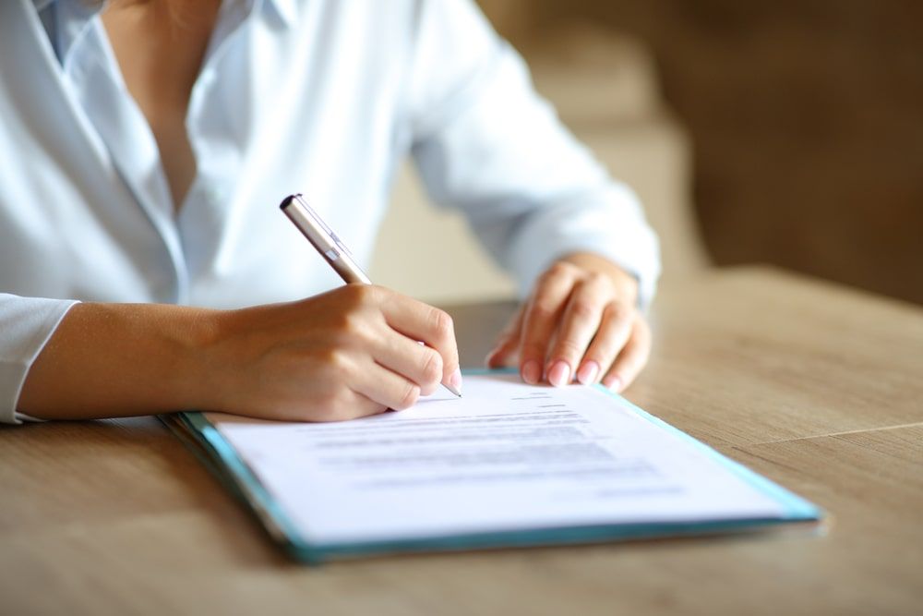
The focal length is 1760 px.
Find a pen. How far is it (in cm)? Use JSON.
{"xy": [329, 246], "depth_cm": 88.2}
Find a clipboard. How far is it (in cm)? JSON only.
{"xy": [470, 541], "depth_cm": 71.9}
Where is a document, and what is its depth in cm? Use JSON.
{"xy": [492, 466], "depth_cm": 78.3}
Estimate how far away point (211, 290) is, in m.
1.121
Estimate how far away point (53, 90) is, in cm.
103.6
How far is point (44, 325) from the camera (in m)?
0.876
